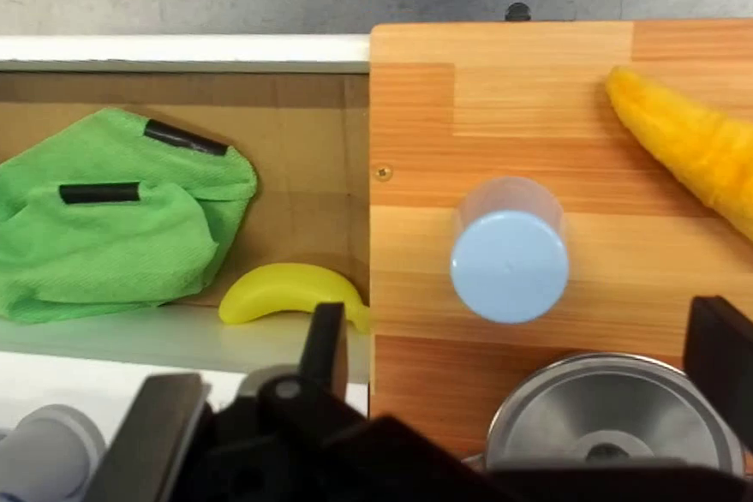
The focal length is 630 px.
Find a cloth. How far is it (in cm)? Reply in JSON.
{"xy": [75, 232], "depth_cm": 39.1}
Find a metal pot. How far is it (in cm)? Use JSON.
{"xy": [608, 405], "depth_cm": 25.0}
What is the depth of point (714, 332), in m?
0.147
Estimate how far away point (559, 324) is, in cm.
28.0
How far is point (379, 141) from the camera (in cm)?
28.0
